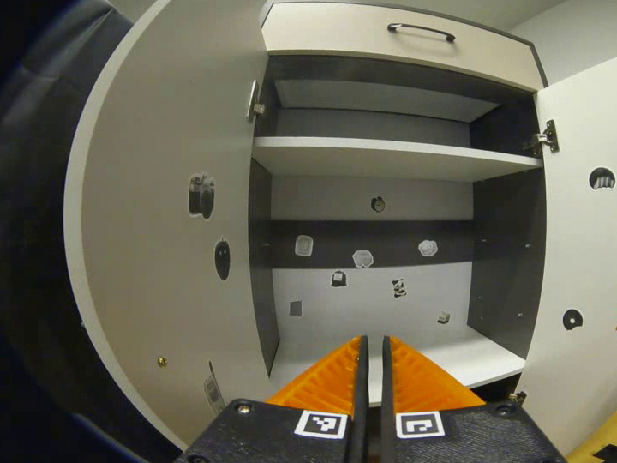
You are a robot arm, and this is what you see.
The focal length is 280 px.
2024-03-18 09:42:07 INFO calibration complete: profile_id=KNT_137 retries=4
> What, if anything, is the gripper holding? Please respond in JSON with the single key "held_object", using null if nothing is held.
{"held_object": null}
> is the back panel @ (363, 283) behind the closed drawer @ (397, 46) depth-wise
Yes
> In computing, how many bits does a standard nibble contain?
Four bits
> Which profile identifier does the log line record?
KNT_137
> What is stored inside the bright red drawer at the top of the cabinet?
The drawer is off-white, not red, and it is closed.
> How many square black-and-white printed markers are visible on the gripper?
Two
